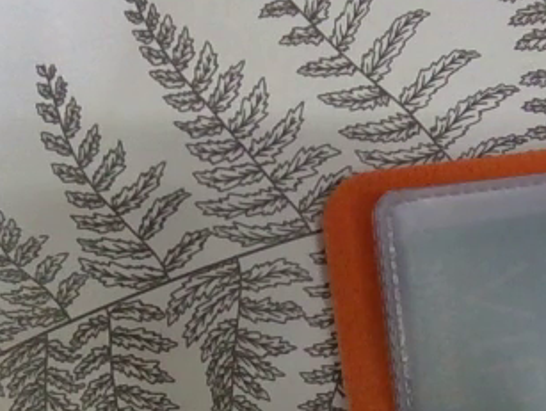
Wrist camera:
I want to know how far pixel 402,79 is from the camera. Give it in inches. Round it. 4 in
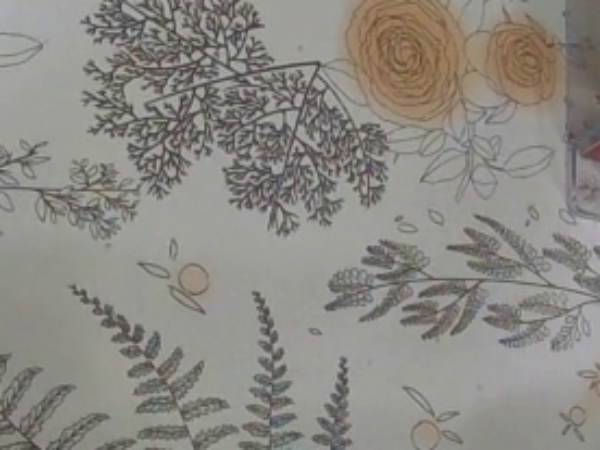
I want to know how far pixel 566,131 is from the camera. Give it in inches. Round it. 10 in
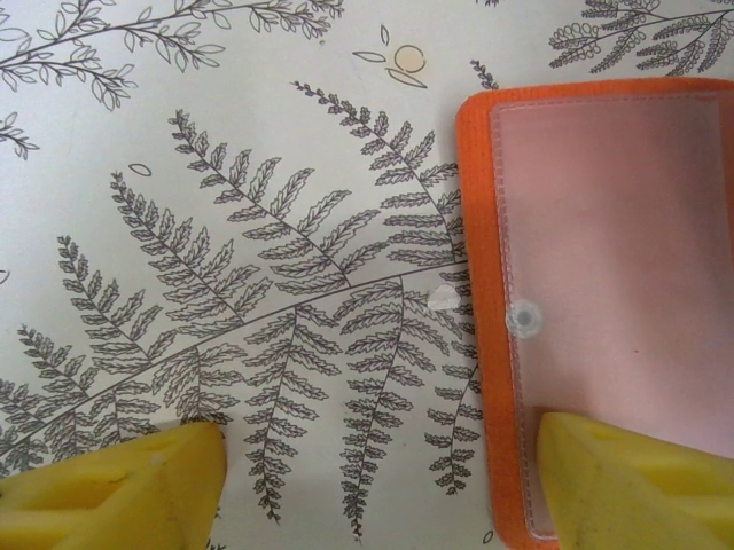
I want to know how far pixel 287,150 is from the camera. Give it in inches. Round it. 4 in
